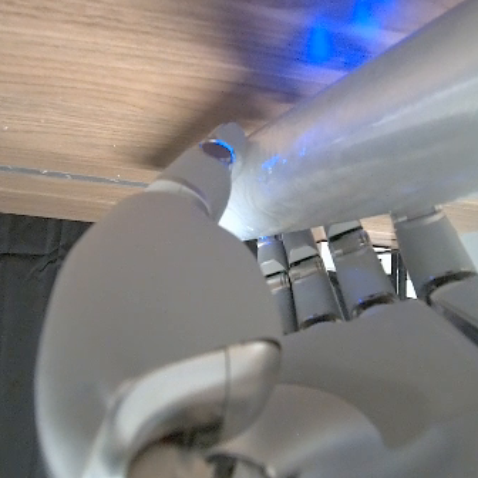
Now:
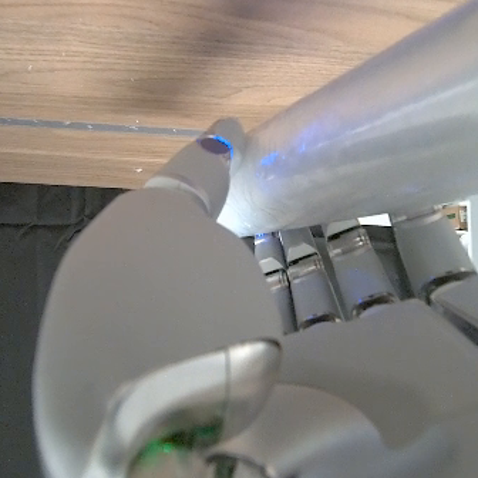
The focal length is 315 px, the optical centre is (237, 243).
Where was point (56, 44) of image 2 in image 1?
[34, 113]
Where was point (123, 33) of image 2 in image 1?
[105, 111]
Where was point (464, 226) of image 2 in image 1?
hidden
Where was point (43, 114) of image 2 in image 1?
[19, 163]
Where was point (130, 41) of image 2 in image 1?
[112, 118]
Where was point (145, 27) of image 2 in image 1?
[129, 109]
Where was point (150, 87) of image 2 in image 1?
[132, 152]
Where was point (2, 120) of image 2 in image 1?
out of view
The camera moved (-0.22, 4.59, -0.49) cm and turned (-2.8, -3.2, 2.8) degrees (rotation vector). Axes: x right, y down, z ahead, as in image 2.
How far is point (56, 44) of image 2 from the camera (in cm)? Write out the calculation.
Same point in image 1: (34, 113)
Lens distortion: small, but non-square pixels can throw off triangulation
Depth ≈ 23.3 cm
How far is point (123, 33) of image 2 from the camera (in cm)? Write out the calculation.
Same point in image 1: (105, 111)
Lens distortion: small, but non-square pixels can throw off triangulation
Depth ≈ 22.1 cm
